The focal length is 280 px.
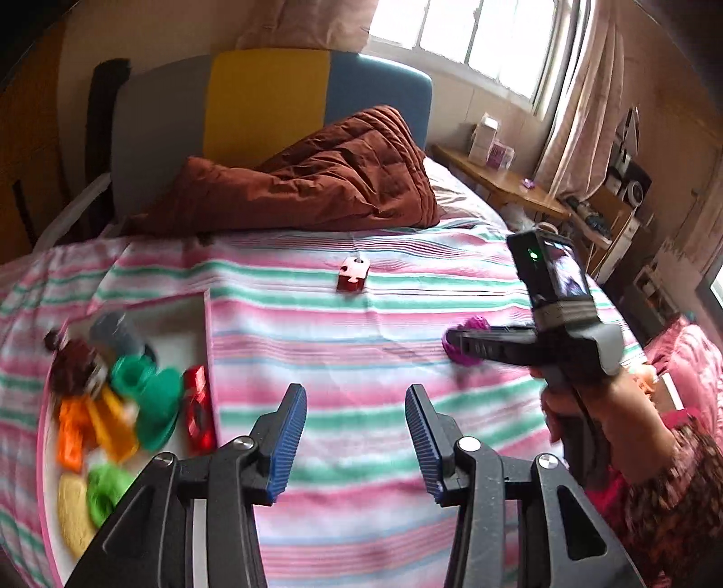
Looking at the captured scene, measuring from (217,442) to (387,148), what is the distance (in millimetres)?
524

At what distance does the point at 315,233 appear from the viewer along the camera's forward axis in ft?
1.264

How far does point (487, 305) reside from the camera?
13.97 inches

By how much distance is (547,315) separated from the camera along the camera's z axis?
0.504ft

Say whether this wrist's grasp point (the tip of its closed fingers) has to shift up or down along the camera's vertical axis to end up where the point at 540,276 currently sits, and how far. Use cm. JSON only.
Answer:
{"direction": "up", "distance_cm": 6.2}

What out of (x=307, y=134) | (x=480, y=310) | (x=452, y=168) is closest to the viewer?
(x=480, y=310)

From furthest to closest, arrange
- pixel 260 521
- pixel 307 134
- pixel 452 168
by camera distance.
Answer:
pixel 452 168, pixel 307 134, pixel 260 521

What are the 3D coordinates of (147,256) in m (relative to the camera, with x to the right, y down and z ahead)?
(-0.283, -0.081, 0.295)

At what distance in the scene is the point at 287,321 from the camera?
271 mm

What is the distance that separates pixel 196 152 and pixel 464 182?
3.099 feet

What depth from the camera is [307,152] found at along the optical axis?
1.643ft

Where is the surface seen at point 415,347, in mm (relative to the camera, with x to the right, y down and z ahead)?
(62, 33, 281)

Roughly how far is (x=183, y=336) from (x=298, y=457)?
15.3 centimetres

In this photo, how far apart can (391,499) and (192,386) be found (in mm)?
167

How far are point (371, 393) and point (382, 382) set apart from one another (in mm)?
16

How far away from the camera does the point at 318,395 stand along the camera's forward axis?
22.2 centimetres

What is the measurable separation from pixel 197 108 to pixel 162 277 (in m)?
0.681

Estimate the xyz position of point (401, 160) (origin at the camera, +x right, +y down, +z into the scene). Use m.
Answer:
(0.085, -0.288, 0.454)

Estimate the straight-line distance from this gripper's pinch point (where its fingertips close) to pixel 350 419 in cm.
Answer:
9.6

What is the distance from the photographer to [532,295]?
0.539ft

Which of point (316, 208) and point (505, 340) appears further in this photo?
point (316, 208)

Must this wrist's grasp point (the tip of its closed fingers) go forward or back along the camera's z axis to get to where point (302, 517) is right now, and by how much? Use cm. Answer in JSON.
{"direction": "forward", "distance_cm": 1.9}

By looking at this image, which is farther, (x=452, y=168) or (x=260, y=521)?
(x=452, y=168)

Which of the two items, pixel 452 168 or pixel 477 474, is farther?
pixel 452 168

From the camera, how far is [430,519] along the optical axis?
0.162 metres

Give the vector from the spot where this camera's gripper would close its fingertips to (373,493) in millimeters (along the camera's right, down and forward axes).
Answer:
(13, 94, 42)

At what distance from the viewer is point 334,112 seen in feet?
2.254
